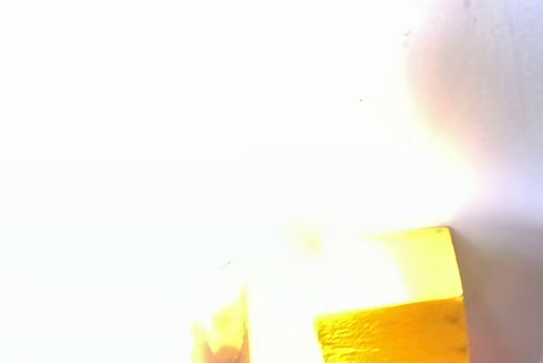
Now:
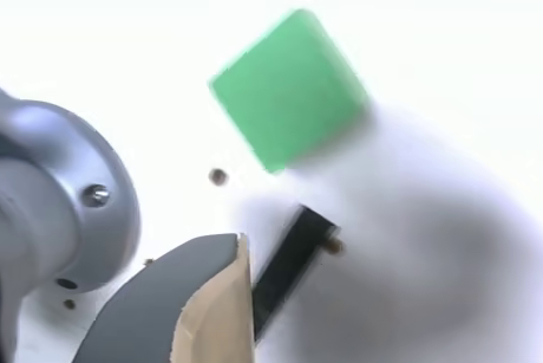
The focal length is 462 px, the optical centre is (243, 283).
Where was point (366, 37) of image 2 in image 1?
out of view
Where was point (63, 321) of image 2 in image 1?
out of view
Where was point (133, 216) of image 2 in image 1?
out of view
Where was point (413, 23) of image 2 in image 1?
out of view
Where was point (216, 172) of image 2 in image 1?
out of view
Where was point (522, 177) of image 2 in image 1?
out of view
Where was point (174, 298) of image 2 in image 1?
out of view
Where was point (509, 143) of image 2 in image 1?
out of view
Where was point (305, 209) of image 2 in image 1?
out of view
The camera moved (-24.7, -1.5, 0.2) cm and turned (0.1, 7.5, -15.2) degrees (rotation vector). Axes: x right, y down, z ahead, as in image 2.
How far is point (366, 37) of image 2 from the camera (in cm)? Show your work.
Match in image 1: out of view, so can't triangulate
Depth ≈ 17.7 cm
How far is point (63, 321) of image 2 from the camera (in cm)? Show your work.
Match in image 1: out of view, so can't triangulate
Depth ≈ 30.0 cm
